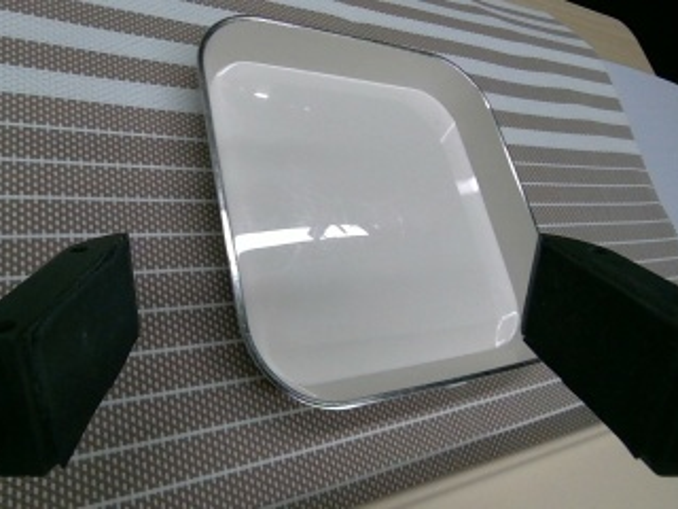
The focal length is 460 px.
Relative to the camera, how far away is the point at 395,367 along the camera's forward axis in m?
0.174

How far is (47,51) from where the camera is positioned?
15.0cm

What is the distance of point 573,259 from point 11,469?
0.099 metres

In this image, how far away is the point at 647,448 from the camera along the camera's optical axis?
2.95 inches

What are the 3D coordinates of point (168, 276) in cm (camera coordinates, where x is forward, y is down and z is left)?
(14.5, 0.7, 5.5)

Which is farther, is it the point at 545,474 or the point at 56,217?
the point at 545,474

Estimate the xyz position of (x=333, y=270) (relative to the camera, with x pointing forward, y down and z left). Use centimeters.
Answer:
(17.5, 0.6, 0.2)

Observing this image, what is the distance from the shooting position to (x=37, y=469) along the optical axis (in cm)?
6.1

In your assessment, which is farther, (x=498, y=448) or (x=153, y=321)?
(x=498, y=448)

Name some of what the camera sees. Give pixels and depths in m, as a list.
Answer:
- striped mat [9, 160]: 0.131 m
- plate [359, 202]: 0.194 m

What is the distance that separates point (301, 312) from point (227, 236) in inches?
1.59

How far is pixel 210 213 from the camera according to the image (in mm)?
160

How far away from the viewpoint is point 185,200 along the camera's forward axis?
0.515 ft

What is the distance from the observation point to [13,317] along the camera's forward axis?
0.199 feet

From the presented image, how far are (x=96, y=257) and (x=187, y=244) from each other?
73 millimetres

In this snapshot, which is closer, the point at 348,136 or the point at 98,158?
the point at 98,158

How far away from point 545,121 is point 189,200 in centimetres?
23.0

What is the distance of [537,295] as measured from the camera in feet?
0.327
